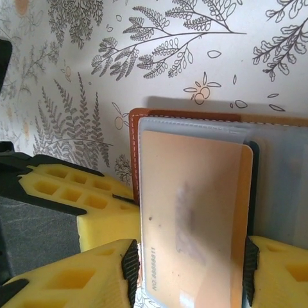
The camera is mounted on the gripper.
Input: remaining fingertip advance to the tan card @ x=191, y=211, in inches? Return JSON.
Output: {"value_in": 0.5}
